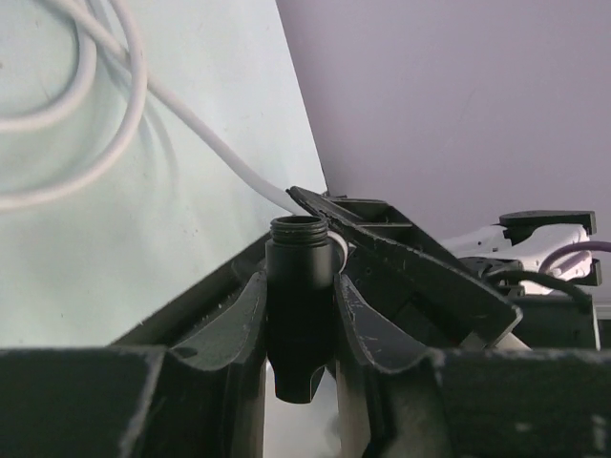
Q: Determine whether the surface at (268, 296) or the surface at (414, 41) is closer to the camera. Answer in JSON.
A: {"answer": "surface at (268, 296)"}
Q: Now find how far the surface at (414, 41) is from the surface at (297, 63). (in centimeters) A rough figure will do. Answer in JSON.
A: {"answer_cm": 25}
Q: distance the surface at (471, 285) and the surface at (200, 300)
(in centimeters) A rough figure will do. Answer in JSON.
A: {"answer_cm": 34}
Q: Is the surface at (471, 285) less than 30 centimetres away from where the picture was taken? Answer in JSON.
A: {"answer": true}
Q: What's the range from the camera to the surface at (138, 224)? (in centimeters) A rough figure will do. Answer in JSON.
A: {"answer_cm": 38}
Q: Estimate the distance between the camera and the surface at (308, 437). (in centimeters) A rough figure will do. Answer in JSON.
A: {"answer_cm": 62}
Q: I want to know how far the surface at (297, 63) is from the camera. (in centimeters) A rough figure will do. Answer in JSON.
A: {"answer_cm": 80}
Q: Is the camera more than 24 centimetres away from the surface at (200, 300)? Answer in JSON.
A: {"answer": true}
